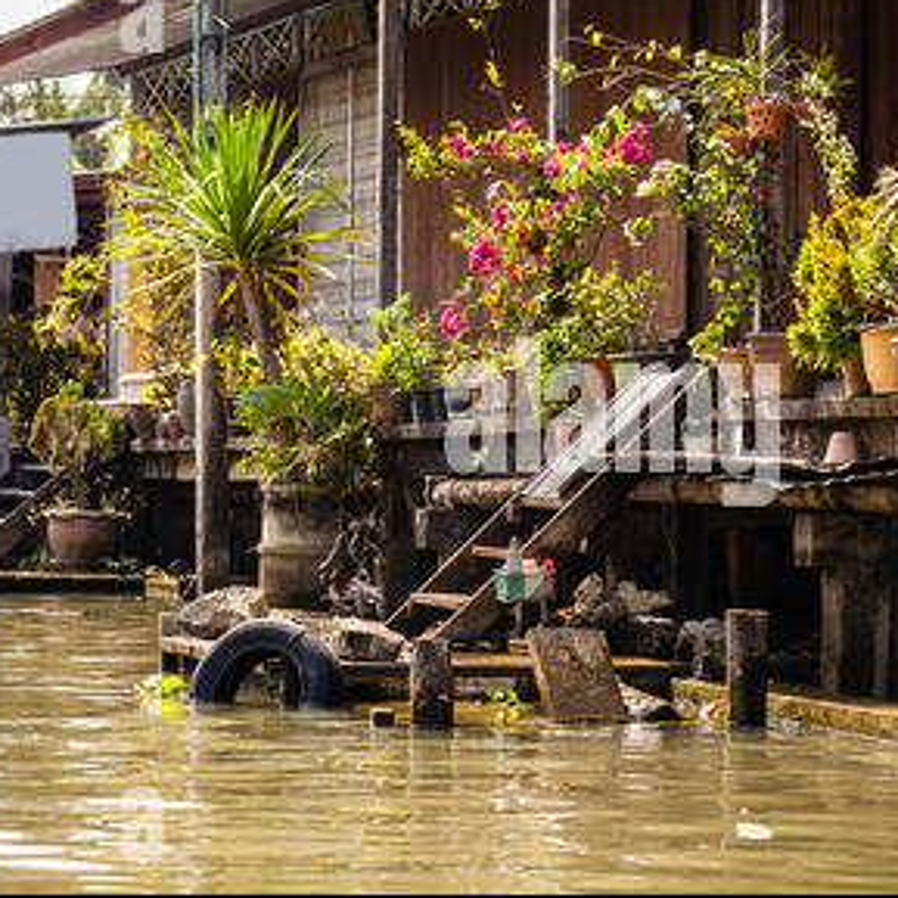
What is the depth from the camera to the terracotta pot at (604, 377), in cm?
1403.1
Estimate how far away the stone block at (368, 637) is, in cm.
1285.2
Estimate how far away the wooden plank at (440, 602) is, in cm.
1311.3
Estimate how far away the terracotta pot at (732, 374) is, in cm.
1248.4
